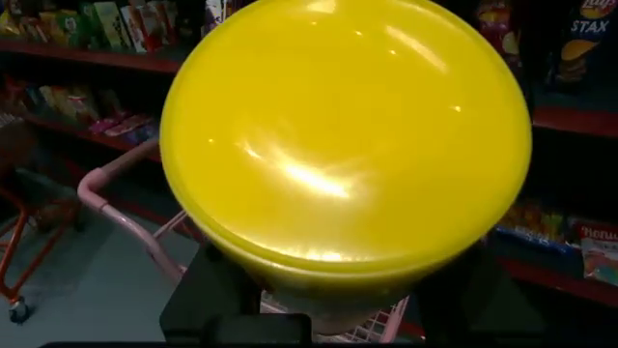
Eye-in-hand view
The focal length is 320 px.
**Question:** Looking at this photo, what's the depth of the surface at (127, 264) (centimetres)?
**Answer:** 160.9 centimetres.

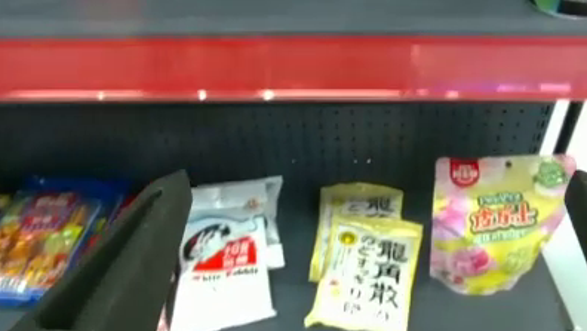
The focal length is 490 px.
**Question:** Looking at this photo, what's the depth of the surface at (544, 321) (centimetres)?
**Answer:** 60.6 centimetres.

